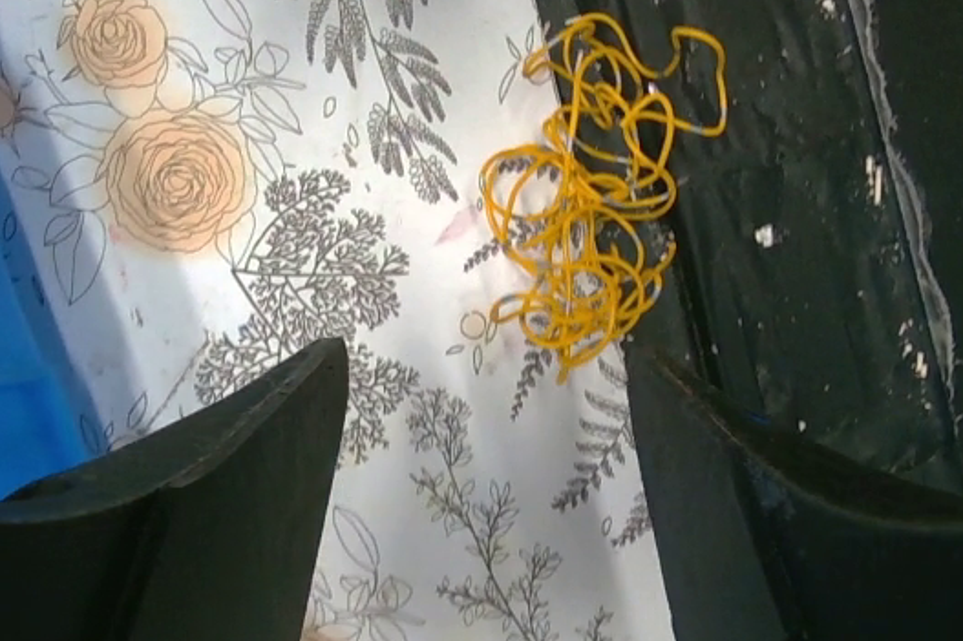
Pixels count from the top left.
<question>Relative to my gripper, is the floral table cover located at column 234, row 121 on the left or the right?</question>
<answer>left</answer>
<question>fingertips—the blue tray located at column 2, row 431 distance, in inches?</question>
<answer>4.1 in</answer>
